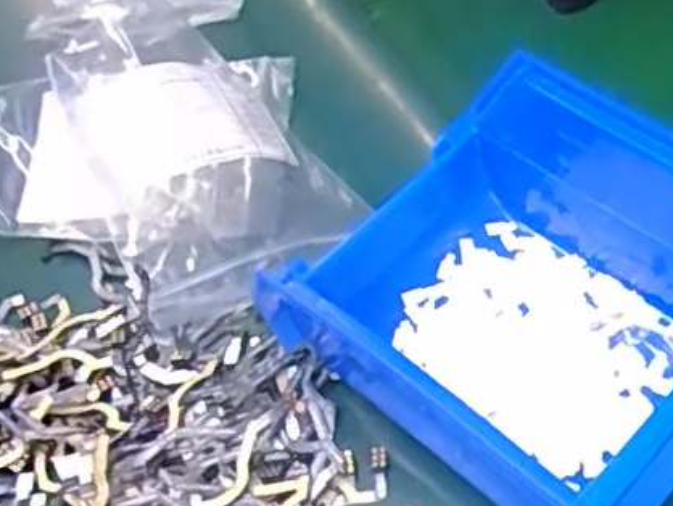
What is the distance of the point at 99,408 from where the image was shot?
13.01 inches

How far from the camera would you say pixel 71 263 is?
0.39 meters

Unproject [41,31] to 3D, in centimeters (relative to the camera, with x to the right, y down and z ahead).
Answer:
(-13.5, -10.1, 48.3)

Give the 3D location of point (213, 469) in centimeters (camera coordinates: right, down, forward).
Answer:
(-3.9, 7.0, 30.4)

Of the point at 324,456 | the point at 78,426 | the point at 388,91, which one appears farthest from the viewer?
the point at 388,91

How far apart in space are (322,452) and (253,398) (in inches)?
1.37

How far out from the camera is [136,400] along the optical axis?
0.33 meters

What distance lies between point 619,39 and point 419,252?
0.615 feet

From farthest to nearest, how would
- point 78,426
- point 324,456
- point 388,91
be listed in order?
point 388,91 → point 78,426 → point 324,456

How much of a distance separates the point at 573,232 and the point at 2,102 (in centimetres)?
26.0

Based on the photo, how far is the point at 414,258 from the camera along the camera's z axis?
0.32m

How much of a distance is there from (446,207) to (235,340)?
0.09m

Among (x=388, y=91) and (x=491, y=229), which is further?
(x=388, y=91)

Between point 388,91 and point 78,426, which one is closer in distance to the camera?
point 78,426

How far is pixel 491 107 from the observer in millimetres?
310

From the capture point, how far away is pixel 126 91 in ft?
1.25

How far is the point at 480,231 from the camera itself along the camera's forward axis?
13.19 inches

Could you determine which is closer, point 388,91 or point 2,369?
point 2,369

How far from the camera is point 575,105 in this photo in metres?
0.28

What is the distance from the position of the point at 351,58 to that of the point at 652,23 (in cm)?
14.0

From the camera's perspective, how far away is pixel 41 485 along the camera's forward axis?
32.0cm

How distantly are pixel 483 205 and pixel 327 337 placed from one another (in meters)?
0.07

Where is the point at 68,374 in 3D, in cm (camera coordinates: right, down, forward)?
(-9.3, 4.4, 34.6)
